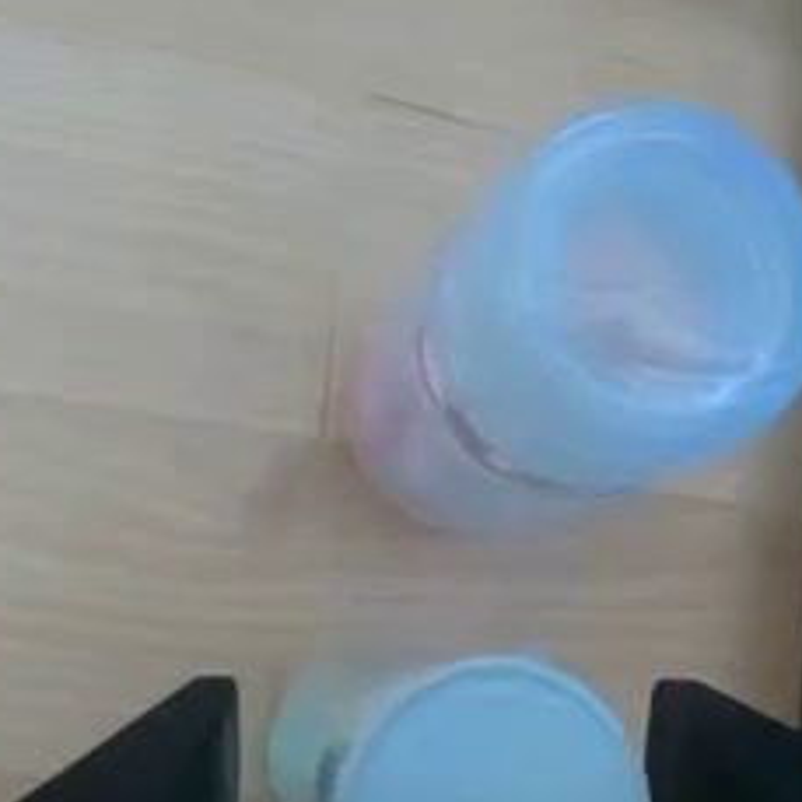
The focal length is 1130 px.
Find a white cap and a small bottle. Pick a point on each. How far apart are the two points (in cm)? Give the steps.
White cap: pixel (488, 793), depth: about 8.6 cm
Small bottle: pixel (604, 341), depth: about 9.2 cm
Difference in the image plane: about 3.7 cm
Depth difference = 9.2 - 8.6 = 0.6 cm
Total distance = sqrt(difference in the image plane^2 + depth difference^2) = sqrt(3.7^2 + 0.6^2) = 3.7 cm
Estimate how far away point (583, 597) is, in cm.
15.5
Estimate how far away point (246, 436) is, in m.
0.15
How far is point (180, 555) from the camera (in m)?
0.14
